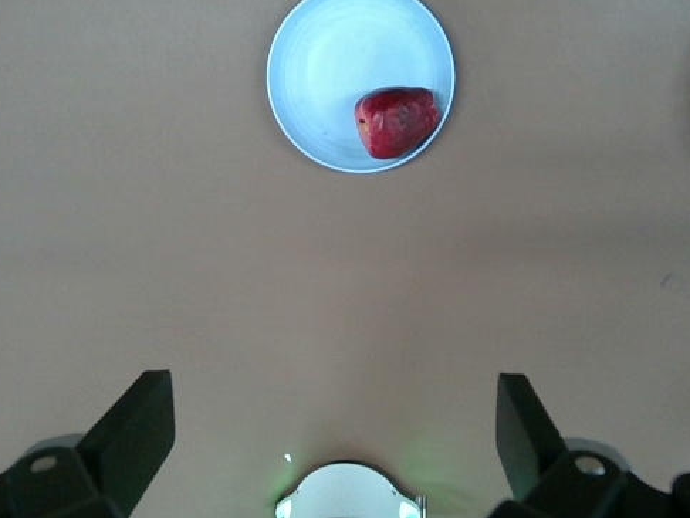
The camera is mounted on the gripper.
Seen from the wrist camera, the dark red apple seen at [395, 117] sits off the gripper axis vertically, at 0.109 metres up.
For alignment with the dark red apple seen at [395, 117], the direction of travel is right.
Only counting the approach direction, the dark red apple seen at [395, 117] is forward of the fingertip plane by 0.403 metres.
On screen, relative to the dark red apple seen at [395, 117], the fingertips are lower.
